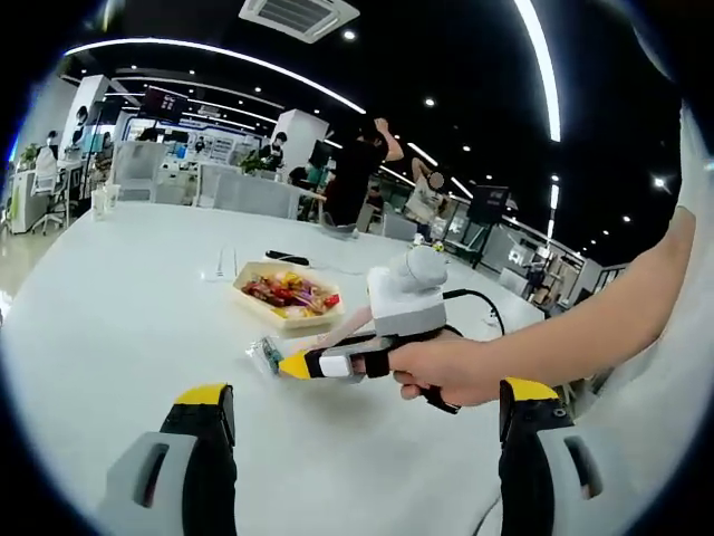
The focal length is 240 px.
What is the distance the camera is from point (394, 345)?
20.3cm

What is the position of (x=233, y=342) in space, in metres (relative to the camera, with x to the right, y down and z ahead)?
(-0.175, 0.091, 0.278)

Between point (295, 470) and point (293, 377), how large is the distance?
0.413 ft

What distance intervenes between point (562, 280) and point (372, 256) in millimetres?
5713

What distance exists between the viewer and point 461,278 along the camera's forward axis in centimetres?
127.7

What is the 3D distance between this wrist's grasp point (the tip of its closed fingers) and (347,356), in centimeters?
8.3

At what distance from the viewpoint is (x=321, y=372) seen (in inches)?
8.48

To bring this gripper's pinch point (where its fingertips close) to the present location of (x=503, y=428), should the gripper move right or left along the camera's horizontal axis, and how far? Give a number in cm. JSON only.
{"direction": "right", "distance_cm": 6.4}

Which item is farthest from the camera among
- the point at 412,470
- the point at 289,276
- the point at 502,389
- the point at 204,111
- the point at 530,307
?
the point at 204,111

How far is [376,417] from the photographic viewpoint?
0.824 ft

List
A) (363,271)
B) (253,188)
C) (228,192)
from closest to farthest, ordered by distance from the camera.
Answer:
(363,271) < (228,192) < (253,188)

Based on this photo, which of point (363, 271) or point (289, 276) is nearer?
point (289, 276)

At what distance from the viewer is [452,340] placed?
0.652 feet

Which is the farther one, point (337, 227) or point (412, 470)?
point (337, 227)

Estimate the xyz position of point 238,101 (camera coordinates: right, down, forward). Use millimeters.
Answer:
(-3201, -4475, 4211)

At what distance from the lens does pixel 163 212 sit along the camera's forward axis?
22.98 inches

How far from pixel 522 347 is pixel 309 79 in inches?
171.45

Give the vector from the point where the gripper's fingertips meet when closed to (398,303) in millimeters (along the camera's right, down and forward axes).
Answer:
(34, -26, 80)

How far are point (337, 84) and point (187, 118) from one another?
171.23 inches

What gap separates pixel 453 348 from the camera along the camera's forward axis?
0.601 feet

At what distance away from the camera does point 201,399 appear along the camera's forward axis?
0.075m

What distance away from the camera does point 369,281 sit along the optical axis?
0.226 m

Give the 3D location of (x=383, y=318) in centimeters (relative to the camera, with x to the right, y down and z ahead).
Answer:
(1.8, 3.8, 20.6)

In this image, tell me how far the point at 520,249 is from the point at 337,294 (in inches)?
246.76

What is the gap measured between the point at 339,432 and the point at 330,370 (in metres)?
0.081

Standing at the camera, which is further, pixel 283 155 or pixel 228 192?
pixel 283 155

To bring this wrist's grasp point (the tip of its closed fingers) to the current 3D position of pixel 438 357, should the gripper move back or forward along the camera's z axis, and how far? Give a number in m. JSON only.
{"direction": "forward", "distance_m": 0.057}
